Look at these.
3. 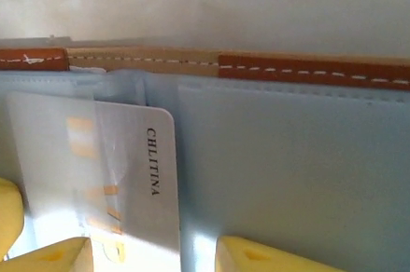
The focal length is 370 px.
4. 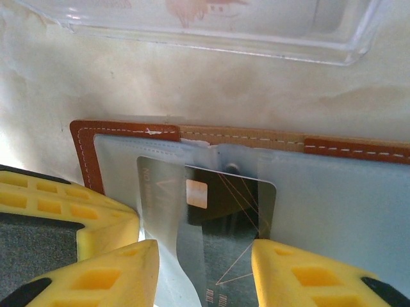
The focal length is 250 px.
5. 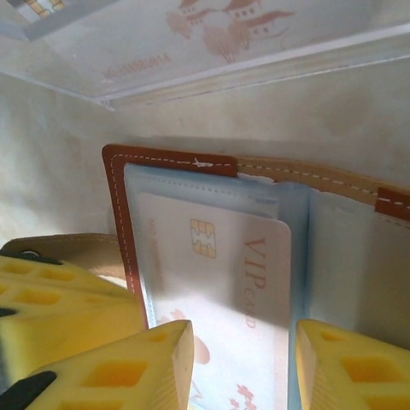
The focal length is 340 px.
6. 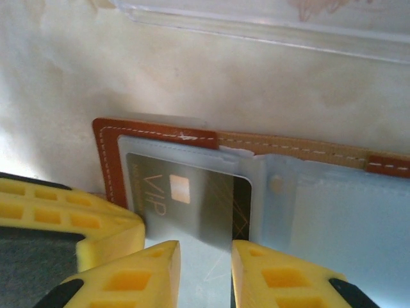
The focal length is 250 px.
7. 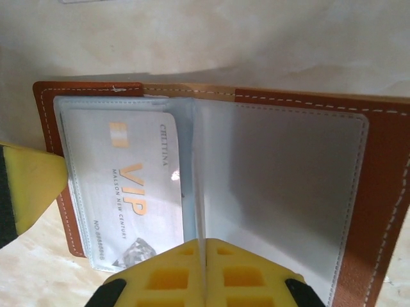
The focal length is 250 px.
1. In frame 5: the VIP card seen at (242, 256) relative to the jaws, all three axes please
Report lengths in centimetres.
0.1 centimetres to the left; 2.1 centimetres up; 0.8 centimetres forward.
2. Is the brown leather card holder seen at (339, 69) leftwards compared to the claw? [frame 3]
No.
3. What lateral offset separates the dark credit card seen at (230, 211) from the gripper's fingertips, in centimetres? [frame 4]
0.9 centimetres to the right.
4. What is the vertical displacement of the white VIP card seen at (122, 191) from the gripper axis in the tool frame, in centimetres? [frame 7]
0.1 centimetres up.
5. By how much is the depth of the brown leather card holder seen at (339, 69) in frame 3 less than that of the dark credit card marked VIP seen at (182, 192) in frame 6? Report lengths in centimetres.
2.6 centimetres.
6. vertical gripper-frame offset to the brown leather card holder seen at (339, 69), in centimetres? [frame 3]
5.0 centimetres up.
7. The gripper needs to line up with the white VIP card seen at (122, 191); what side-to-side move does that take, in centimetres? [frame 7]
4.2 centimetres to the left.
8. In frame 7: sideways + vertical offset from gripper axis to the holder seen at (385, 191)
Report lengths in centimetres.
7.5 centimetres to the right; 1.3 centimetres up.
